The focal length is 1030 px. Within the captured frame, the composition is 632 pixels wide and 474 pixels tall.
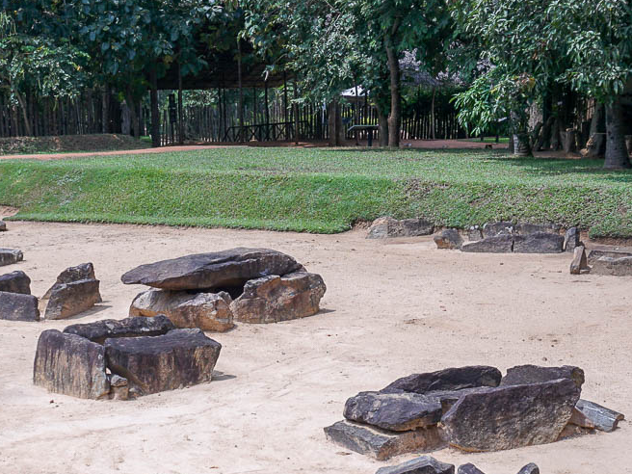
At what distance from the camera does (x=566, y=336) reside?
882cm

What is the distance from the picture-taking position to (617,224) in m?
14.1

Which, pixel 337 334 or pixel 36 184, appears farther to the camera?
pixel 36 184

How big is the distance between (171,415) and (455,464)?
1936mm

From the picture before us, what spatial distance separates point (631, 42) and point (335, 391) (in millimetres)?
11073

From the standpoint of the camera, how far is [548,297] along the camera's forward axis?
10451 millimetres

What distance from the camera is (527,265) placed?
12407 mm

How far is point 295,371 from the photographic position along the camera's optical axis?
25.4 ft

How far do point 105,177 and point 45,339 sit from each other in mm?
11645

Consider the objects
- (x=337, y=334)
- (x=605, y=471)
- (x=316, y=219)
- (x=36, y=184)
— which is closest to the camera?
(x=605, y=471)

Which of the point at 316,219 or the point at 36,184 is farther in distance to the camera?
the point at 36,184

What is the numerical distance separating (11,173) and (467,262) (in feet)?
35.2

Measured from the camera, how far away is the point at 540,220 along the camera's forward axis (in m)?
14.7

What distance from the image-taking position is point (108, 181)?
18621mm

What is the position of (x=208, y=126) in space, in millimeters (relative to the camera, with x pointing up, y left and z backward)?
(3521, 3536, -34018)

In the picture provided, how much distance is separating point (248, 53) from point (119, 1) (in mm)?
4601

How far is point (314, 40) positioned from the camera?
25.8 m

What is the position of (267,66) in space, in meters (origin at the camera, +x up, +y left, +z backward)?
(4.83, 1.48, -30.69)

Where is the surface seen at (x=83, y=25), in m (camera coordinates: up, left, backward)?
(5.61, 6.25, -27.97)

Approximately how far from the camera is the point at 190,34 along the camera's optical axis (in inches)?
1168

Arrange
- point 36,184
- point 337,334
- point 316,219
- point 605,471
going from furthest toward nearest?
point 36,184, point 316,219, point 337,334, point 605,471

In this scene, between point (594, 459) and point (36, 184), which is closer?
point (594, 459)

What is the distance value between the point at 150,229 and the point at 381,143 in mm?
13925
